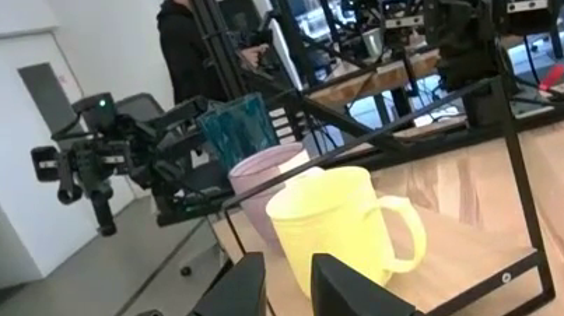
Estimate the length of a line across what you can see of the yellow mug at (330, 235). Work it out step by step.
Real size ≈ 10.0 cm
Opposite edges: (285, 255), (409, 202)
Size in pixels = √((409 − 285)² + (255 − 202)²) = 135 px
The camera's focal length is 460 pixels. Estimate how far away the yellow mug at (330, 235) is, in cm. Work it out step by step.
Depth = focal length × real size / size in pixels = 460 × 10.0 / 135 = 34.1 cm
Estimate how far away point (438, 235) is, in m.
0.406
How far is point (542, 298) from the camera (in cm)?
34.4
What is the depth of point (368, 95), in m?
1.716
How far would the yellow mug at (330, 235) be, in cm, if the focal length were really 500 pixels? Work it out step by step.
Depth = focal length × real size / size in pixels = 500 × 10.0 / 135 = 37.0 cm
